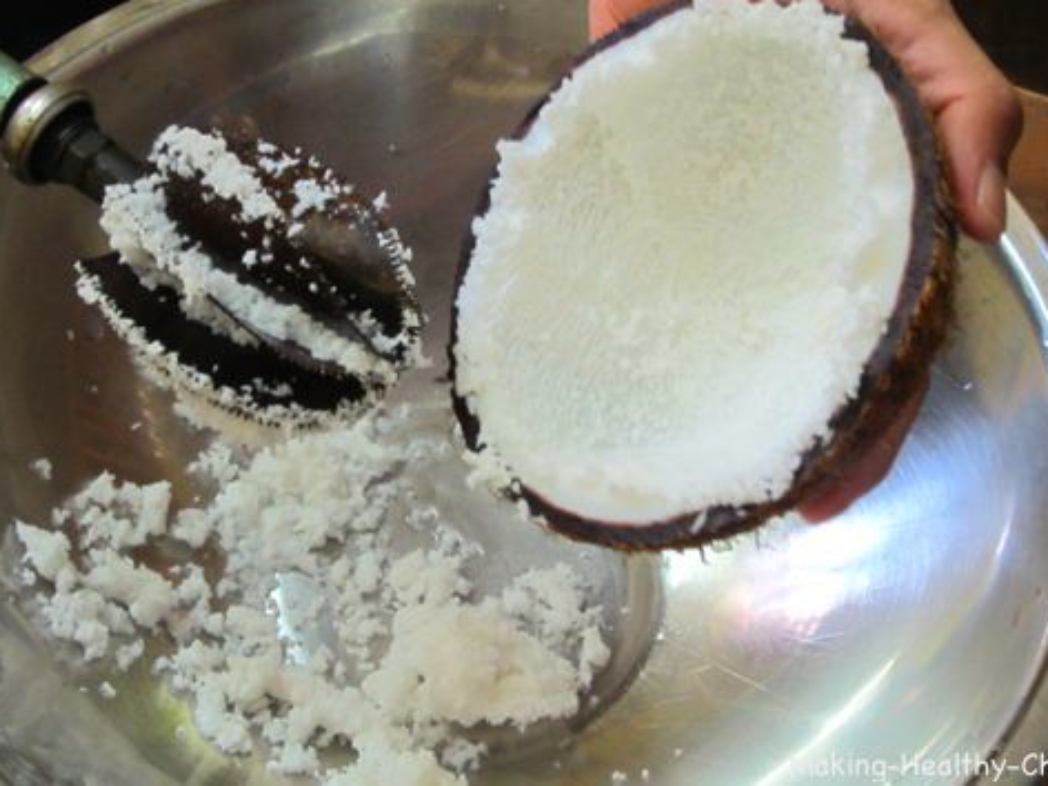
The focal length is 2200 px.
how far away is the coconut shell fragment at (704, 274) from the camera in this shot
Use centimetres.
46.0 cm.

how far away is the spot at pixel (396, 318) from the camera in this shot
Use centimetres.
49.8 cm.

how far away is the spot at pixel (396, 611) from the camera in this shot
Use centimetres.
52.6 cm.

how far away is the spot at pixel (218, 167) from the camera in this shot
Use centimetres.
49.1 cm.

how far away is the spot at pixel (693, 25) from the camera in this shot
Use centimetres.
44.5 cm.

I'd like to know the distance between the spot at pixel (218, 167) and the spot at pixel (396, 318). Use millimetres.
52 mm.

